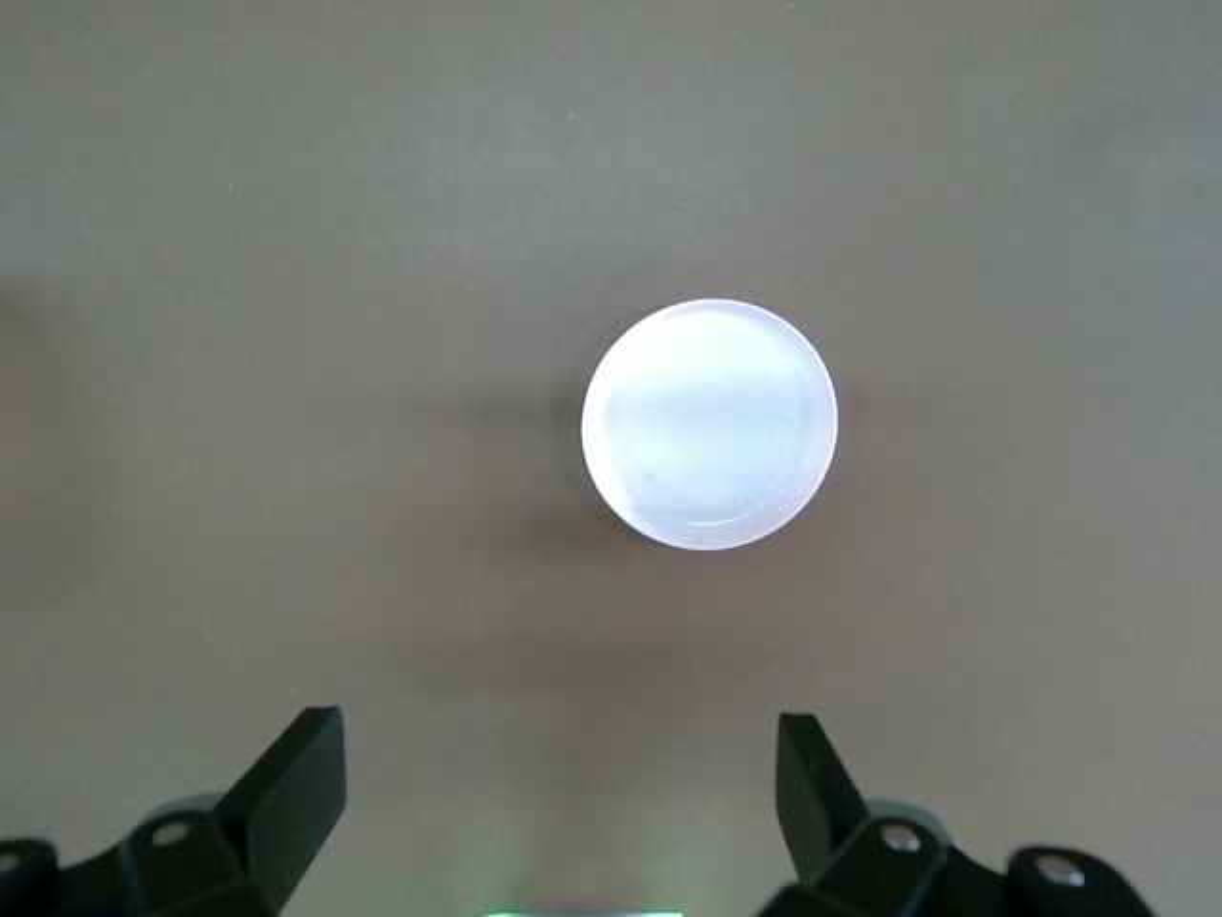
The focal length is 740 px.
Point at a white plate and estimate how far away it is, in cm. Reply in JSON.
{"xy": [711, 402], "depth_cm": 54.4}
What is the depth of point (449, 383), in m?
0.543
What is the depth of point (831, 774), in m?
0.123
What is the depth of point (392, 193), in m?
0.510
